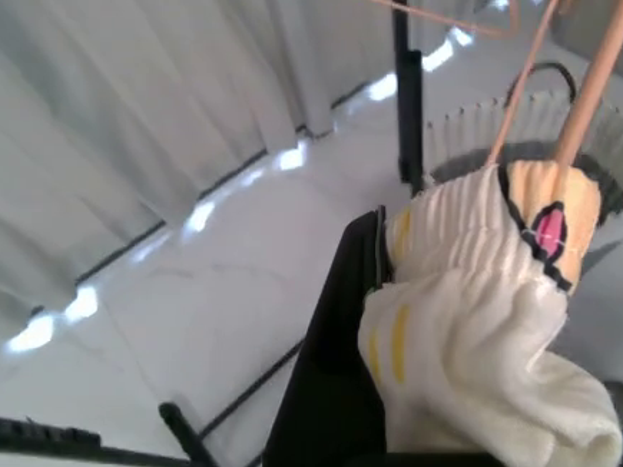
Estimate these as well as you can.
**How far is pixel (281, 159) beyond pixel (15, 121) as seen from the camera?**
0.46 meters

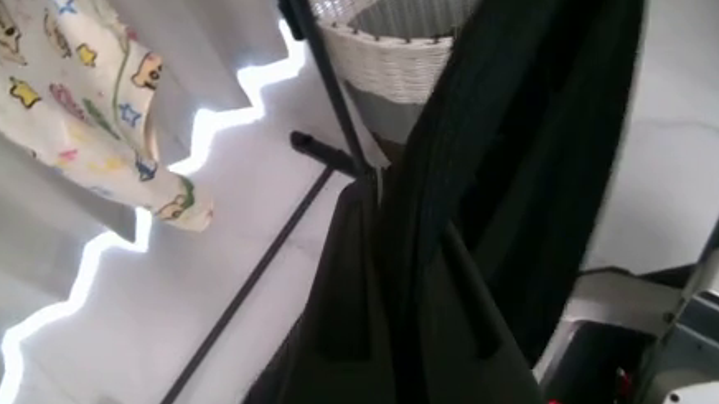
**How far is pixel (205, 335) beyond pixel (91, 155) as seen from the camera?**
0.70 meters

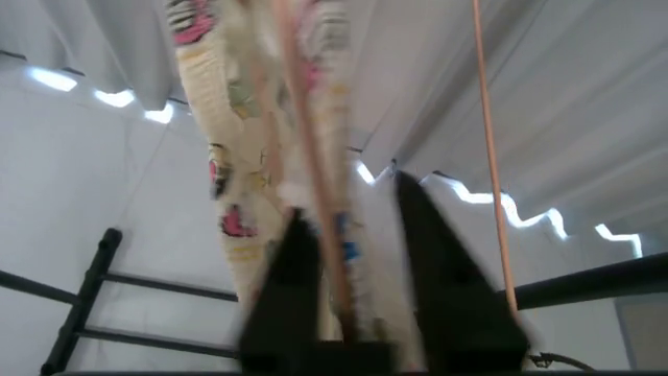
**How far is pixel (520, 263) beyond pixel (637, 191) as seen from the camera?**
0.21 meters

